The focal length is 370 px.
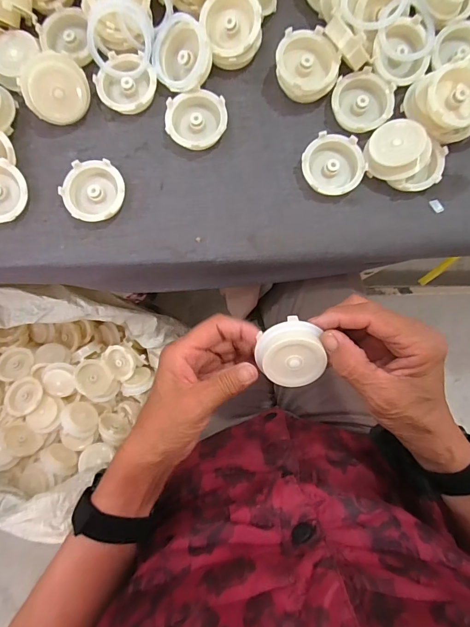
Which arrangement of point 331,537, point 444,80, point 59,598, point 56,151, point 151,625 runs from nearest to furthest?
1. point 151,625
2. point 331,537
3. point 59,598
4. point 444,80
5. point 56,151

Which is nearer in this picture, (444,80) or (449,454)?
(449,454)

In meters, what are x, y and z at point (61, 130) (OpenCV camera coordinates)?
(-0.176, -0.187, 0.377)

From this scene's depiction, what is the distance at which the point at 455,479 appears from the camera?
286mm

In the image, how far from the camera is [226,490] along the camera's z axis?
0.340m

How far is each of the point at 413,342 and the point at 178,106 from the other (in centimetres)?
30.1

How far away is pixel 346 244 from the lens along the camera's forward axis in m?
0.360

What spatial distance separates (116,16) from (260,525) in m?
0.453

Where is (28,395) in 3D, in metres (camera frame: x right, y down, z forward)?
(-0.322, 0.129, 0.577)

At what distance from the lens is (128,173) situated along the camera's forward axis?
1.205ft

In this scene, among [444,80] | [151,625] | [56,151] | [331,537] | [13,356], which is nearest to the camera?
[151,625]

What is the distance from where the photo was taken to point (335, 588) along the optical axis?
0.640 ft

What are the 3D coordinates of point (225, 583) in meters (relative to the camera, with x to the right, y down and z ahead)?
(-0.006, 0.158, 0.216)

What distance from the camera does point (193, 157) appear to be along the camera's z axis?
14.41 inches

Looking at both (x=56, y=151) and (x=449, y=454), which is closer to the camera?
(x=449, y=454)

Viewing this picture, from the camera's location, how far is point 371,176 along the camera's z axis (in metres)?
0.356

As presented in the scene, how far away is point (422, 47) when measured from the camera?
35.7 cm

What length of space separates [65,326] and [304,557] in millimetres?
552

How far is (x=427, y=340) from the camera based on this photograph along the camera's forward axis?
0.837ft

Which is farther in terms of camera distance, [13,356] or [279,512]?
[13,356]

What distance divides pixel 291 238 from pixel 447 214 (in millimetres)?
152

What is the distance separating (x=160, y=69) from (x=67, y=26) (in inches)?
4.39

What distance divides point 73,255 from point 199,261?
12.5 cm
